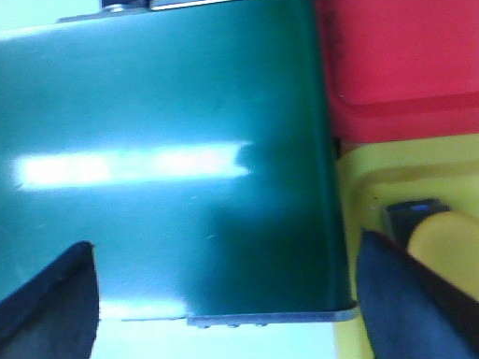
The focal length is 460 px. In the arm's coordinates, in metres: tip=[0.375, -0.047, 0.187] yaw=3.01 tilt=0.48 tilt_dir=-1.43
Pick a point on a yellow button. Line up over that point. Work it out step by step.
Yellow button: at (453, 242)
Going straight down, the gripper lands at: (258, 238)
Error right in the picture ≈ 0.082 m
Error up in the picture ≈ -0.001 m
Picture right, in the arm's axes = (cos(yaw), sin(yaw)) = (cos(3.01), sin(3.01)) = (-0.991, 0.131)
Picture up, in the arm's axes = (-sin(yaw), cos(yaw)) = (-0.131, -0.991)
Move = error right * picture right + error up * picture up = 0.082 * (-0.991, 0.131) + (-0.001) * (-0.131, -0.991) = (-0.081, 0.012) m
Goal = tip + move = (0.375, -0.047) + (-0.081, 0.012) = (0.294, -0.035) m
Length of the move = sqrt((-0.081)^2 + 0.012^2) = 0.082 m
Lined up before the move (within 0.02 m)? 0.082 >= 0.02, so no
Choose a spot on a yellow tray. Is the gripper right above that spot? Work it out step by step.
Yellow tray: at (473, 172)
Going straight down, the gripper lands at: (258, 238)
Error right in the picture ≈ 0.115 m
Error up in the picture ≈ 0.029 m
Picture right, in the arm's axes = (cos(yaw), sin(yaw)) = (cos(3.01), sin(3.01)) = (-0.991, 0.131)
Picture up, in the arm's axes = (-sin(yaw), cos(yaw)) = (-0.131, -0.991)
Move = error right * picture right + error up * picture up = 0.115 * (-0.991, 0.131) + 0.029 * (-0.131, -0.991) = (-0.118, -0.014) m
Goal = tip + move = (0.375, -0.047) + (-0.118, -0.014) = (0.257, -0.061) m
Length of the move = sqrt((-0.118)^2 + (-0.014)^2) = 0.119 m
Lined up (within 0.02 m)? 0.119 >= 0.02, so no
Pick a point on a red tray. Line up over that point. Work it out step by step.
Red tray: at (424, 12)
Going straight down, the gripper lands at: (258, 238)
Error right in the picture ≈ 0.097 m
Error up in the picture ≈ 0.124 m
Picture right, in the arm's axes = (cos(yaw), sin(yaw)) = (cos(3.01), sin(3.01)) = (-0.991, 0.131)
Picture up, in the arm's axes = (-sin(yaw), cos(yaw)) = (-0.131, -0.991)
Move = error right * picture right + error up * picture up = 0.097 * (-0.991, 0.131) + 0.124 * (-0.131, -0.991) = (-0.112, -0.110) m
Goal = tip + move = (0.375, -0.047) + (-0.112, -0.110) = (0.263, -0.157) m
Length of the move = sqrt((-0.112)^2 + (-0.110)^2) = 0.157 m
Lined up before the move (within 0.02 m)? 0.157 >= 0.02, so no
